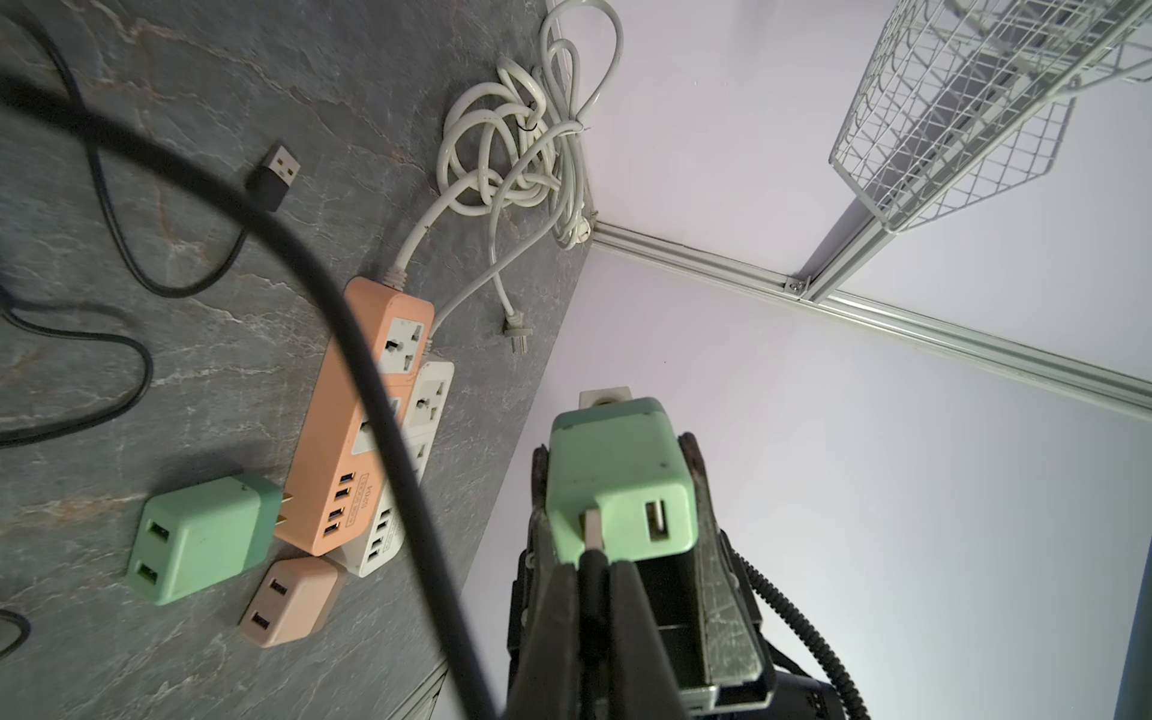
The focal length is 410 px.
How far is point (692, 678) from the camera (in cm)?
11.9
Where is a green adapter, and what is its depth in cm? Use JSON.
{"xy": [206, 526], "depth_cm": 17.9}
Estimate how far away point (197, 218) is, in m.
0.164
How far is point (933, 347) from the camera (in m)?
0.676
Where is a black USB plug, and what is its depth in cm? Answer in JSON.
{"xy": [273, 176], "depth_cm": 18.0}
